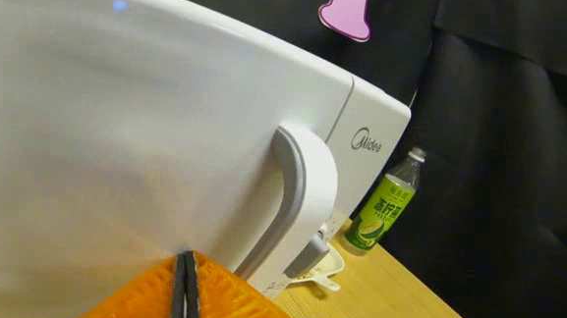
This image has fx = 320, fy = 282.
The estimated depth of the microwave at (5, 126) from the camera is 6.3 centimeters.
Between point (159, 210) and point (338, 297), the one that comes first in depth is point (159, 210).
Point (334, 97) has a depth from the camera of 13.1 centimeters.
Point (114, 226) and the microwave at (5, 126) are 5.9 centimeters apart.
